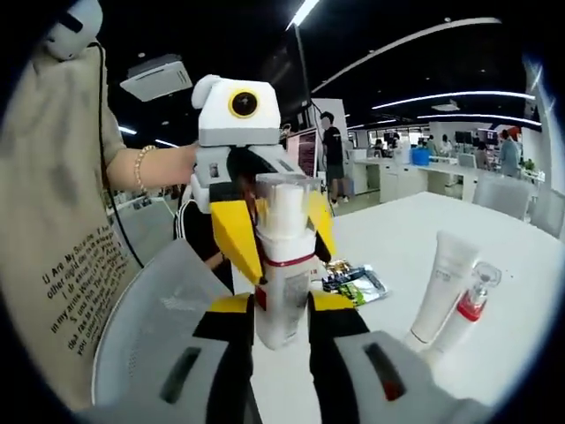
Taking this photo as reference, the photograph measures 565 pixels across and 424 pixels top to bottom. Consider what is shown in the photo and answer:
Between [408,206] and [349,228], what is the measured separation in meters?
0.390

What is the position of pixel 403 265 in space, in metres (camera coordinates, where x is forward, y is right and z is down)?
(0.371, 0.299, 0.132)

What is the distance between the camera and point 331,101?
4.261 m

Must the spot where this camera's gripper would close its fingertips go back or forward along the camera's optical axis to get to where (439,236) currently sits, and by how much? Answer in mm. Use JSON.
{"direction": "forward", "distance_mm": 21}

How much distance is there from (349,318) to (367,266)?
37.8 cm

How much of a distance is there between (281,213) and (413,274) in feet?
1.360

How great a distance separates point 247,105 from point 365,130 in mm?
6050

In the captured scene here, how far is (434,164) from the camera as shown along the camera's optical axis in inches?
83.46

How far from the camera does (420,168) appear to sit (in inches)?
77.59

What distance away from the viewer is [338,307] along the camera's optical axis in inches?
3.38

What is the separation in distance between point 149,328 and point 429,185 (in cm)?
329.0

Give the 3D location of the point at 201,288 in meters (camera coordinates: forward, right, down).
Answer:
(0.308, -0.150, 0.146)

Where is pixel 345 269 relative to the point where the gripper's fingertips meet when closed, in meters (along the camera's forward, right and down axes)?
(0.281, 0.142, 0.083)

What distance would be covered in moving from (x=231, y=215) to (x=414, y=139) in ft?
20.307

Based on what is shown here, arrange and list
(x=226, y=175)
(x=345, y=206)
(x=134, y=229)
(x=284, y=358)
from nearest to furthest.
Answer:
1. (x=226, y=175)
2. (x=284, y=358)
3. (x=134, y=229)
4. (x=345, y=206)

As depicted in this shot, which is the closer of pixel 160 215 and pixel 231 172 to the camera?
pixel 231 172

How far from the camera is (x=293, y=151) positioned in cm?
88.0

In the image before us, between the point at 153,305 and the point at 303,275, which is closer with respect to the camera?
the point at 303,275

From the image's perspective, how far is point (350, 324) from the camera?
7.0 cm

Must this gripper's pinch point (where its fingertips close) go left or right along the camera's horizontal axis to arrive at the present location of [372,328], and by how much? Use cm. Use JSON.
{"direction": "right", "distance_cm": 14.0}

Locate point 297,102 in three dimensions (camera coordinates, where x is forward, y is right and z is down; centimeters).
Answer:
(53.0, 5.5, -35.4)

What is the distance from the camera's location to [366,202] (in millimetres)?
3172

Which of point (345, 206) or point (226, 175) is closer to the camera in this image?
point (226, 175)

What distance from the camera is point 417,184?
2.087m

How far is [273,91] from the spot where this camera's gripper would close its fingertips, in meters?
0.167

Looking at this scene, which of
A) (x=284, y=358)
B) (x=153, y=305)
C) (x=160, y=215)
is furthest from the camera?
(x=160, y=215)

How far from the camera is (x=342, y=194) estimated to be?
3567 millimetres
